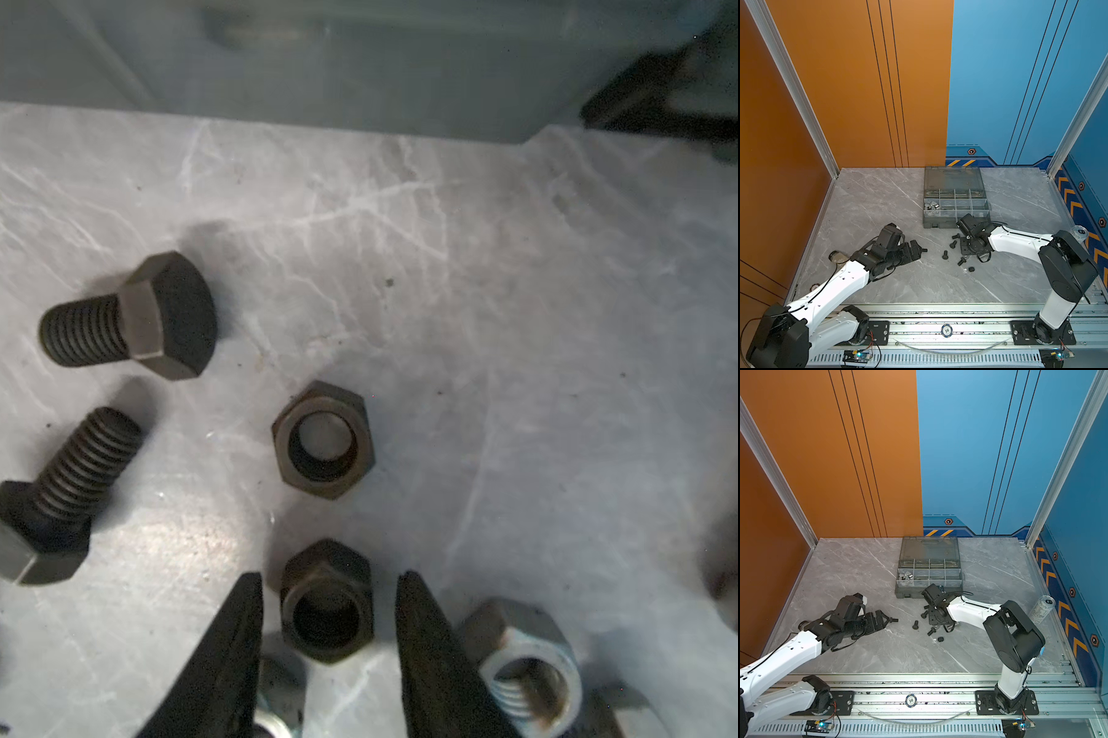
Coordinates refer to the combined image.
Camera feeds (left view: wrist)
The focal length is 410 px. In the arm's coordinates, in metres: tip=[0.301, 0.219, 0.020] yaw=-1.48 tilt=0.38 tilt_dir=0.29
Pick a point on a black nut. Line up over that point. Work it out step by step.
Black nut: at (328, 607)
Spot straight below the gripper: (324, 590)
Offset right in the picture ~ 0.001 m
Offset up in the picture ~ -0.005 m
Picture right, in the arm's axes = (cos(yaw), sin(yaw)) = (cos(-1.48), sin(-1.48)) = (0.091, -0.996)
Picture up, in the arm's axes = (-sin(yaw), cos(yaw)) = (0.996, 0.091)
Move = offset right * picture right + offset up * picture up = 0.001 * (0.091, -0.996) + (-0.005) * (0.996, 0.091) = (-0.005, -0.001) m
Target = tip + move = (0.301, 0.219) + (-0.005, -0.001) = (0.296, 0.218) m
Length of the move = sqrt((-0.005)**2 + (-0.001)**2) = 0.005 m
Already lined up (within 0.02 m)? 0.005 < 0.02, so yes
